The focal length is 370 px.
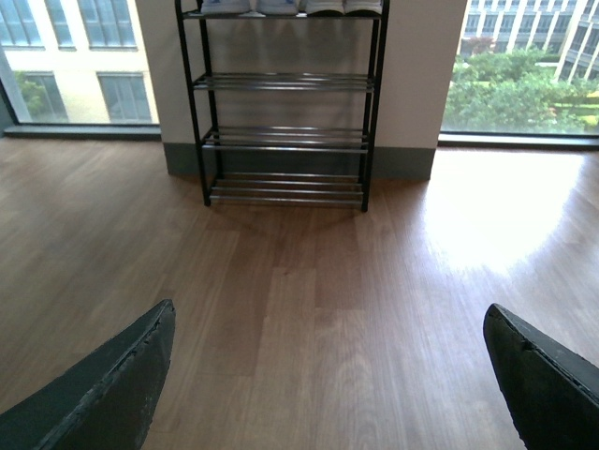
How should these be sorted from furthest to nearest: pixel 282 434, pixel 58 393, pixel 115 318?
pixel 115 318
pixel 282 434
pixel 58 393

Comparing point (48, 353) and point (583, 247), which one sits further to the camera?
point (583, 247)

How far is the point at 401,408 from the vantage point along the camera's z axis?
24.13 inches

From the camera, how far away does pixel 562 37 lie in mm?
1320

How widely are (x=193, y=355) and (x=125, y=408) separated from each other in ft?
2.225

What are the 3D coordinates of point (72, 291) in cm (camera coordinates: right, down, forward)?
(-51.7, 14.0, 84.0)

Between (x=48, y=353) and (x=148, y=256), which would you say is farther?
(x=148, y=256)

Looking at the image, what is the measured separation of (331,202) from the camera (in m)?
1.177

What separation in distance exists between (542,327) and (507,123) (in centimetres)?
103.0

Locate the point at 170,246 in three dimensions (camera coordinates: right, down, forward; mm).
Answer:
(-343, 44, 989)

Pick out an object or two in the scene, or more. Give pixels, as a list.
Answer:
- shoe rack (284,103)

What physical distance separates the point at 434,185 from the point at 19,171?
59.75 inches

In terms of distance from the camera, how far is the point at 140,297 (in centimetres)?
82.6

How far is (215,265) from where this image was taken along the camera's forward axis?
0.923 meters

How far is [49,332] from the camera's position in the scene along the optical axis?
73.9cm

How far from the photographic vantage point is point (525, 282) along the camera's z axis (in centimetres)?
86.6

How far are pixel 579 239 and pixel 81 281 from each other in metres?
1.288

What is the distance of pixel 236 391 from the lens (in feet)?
2.107
